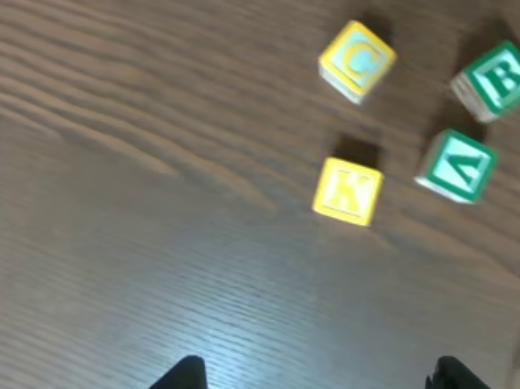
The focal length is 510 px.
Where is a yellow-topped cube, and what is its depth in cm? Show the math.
Position in the image: (350, 181)
Opposite edges: (318, 183), (376, 199)
Size in the image = √((376 - 318)² + (199 - 183)²) = 60 px
Physical size ≈ 3.2 cm
Distance from the camera = focal length · physical size / size in the image = 510 · 3.2 / 60 = 27.2 cm
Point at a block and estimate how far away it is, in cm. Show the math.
Position in the image: (358, 57)
Opposite edges: (332, 42), (379, 81)
Size in the image = √((379 - 332)² + (81 - 42)²) = 61 px
Physical size ≈ 3.3 cm
Distance from the camera = focal length · physical size / size in the image = 510 · 3.3 / 61 = 27.6 cm
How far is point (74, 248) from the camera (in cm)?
30.8
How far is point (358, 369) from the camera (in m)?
0.305
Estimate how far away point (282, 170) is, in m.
0.304
